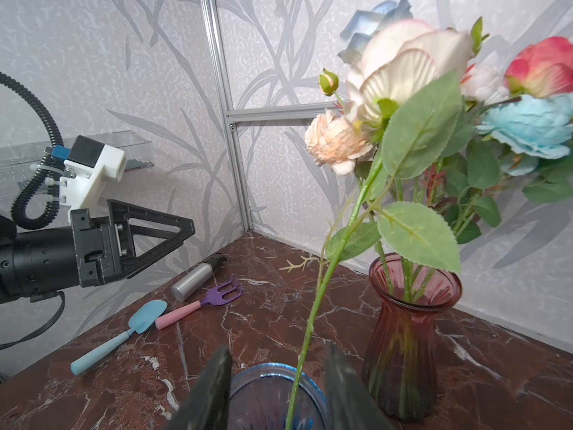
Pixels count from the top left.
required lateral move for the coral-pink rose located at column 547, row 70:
right
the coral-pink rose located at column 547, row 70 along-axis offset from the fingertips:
24.6 cm
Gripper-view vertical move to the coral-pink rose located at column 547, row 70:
up
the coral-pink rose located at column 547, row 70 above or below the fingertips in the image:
above
